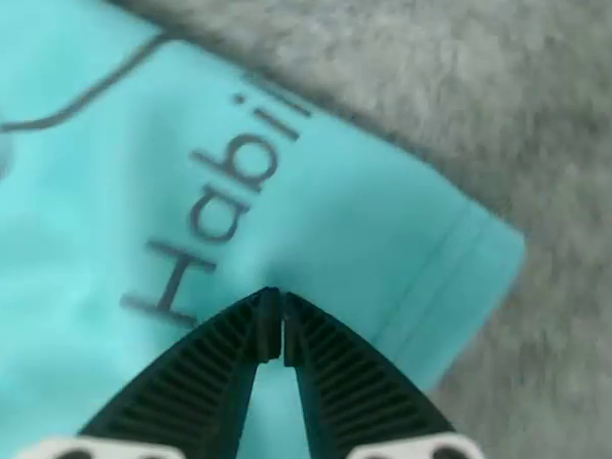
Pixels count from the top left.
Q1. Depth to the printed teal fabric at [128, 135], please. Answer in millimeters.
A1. 118 mm.

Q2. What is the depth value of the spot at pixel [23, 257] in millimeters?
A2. 126 mm.

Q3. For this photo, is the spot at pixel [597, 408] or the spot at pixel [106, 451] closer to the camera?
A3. The spot at pixel [106, 451].

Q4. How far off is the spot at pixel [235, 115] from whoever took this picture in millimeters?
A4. 119 mm.

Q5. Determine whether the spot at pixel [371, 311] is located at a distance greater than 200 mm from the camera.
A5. No.

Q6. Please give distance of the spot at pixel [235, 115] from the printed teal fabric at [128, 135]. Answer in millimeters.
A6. 27 mm.

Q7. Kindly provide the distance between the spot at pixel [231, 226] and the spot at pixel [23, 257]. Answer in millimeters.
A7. 56 mm.

